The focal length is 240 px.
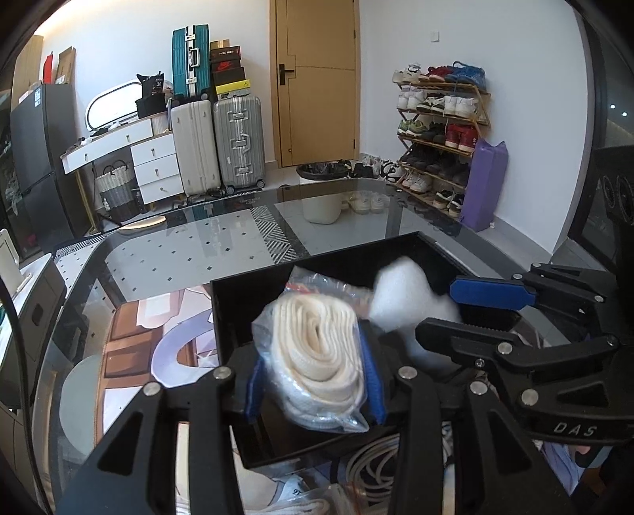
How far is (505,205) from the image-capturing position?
3.861 ft

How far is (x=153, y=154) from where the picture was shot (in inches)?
52.26

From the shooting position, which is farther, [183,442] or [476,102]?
[476,102]

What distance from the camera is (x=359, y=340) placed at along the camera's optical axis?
0.339 feet

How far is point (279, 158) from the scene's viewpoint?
2220 mm

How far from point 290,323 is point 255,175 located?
1.82 metres

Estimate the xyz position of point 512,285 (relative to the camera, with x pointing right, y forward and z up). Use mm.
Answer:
(120, 112, -13)

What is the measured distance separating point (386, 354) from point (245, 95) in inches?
76.52

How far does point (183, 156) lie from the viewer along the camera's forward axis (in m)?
1.44

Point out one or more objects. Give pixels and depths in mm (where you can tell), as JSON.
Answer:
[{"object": "black box", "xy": [238, 309], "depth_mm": 165}, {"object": "foam", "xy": [408, 293]}, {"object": "shoe rack", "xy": [440, 131], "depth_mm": 1282}]

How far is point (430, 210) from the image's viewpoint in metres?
0.44

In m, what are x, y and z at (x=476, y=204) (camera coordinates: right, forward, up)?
(0.934, 1.156, 0.343)

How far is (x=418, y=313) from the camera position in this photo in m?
0.12

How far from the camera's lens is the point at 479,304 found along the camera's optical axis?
0.13m

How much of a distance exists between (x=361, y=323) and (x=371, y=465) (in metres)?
0.10

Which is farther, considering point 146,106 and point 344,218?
point 146,106

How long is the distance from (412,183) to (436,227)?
59.14 inches

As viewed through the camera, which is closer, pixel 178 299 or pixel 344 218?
pixel 178 299
